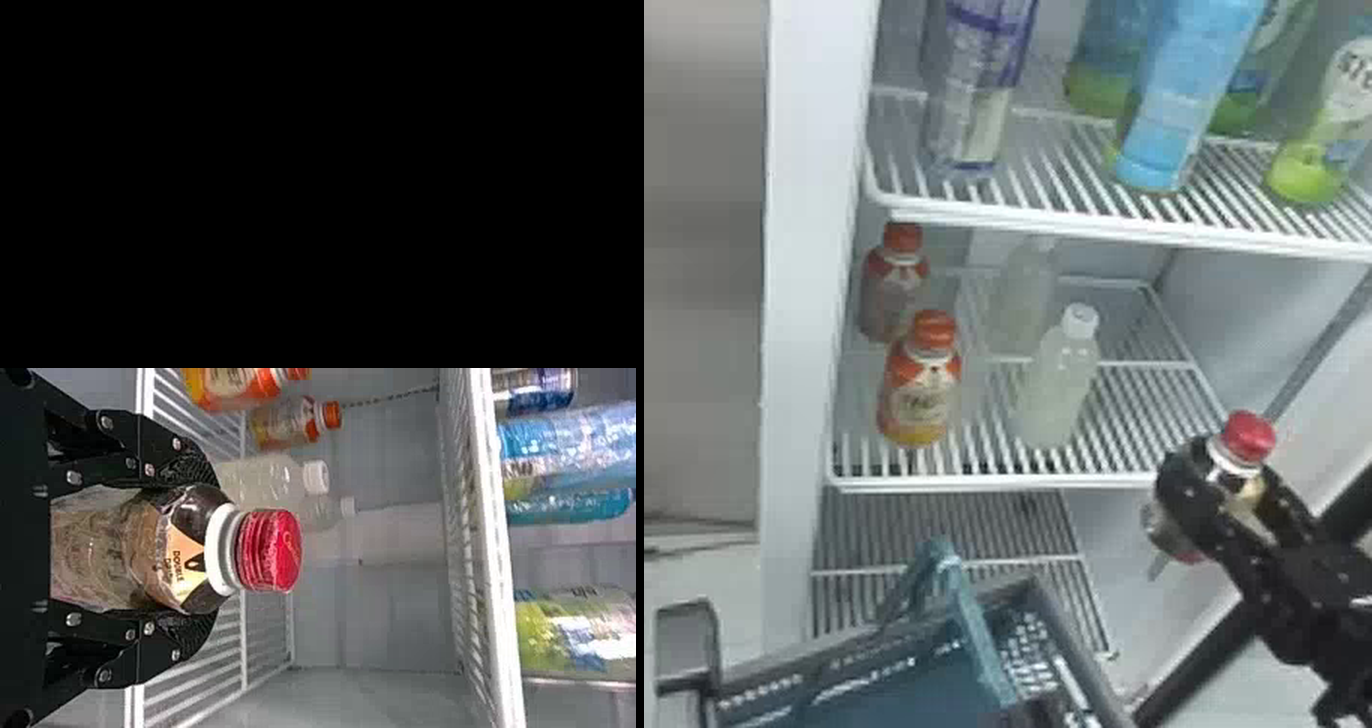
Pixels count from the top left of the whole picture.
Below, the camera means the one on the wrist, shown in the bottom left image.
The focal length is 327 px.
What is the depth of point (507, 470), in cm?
24.7
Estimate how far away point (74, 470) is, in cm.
10.0
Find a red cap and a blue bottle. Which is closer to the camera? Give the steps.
Red cap: at (269, 549), depth ≈ 14.2 cm
Blue bottle: at (585, 439), depth ≈ 23.3 cm
Depths: 14.2 < 23.3
Closer: red cap
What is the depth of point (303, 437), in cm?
47.1
